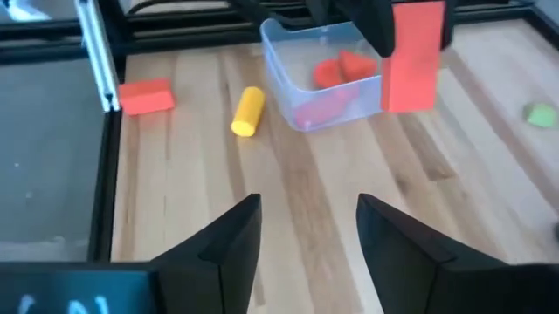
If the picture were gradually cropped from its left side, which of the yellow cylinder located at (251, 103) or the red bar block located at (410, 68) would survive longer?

the red bar block

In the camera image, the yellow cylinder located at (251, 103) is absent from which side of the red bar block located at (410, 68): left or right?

right

